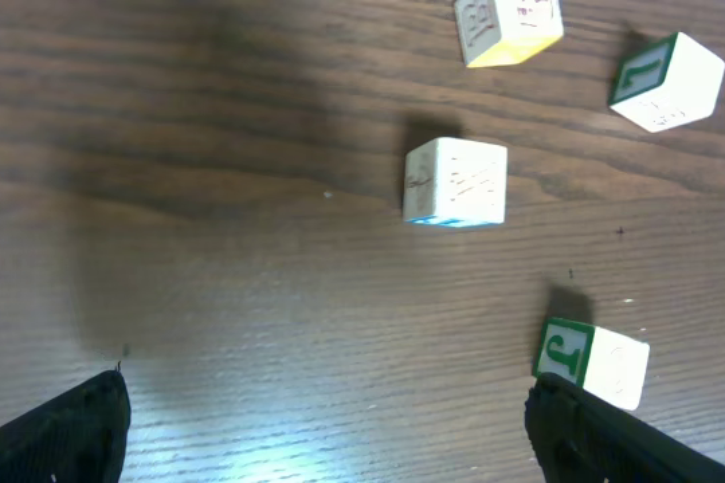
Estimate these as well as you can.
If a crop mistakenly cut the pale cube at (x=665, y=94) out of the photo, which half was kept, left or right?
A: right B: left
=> B
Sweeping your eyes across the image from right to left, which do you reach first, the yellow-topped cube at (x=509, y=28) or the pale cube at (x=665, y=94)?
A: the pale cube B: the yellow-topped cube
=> A
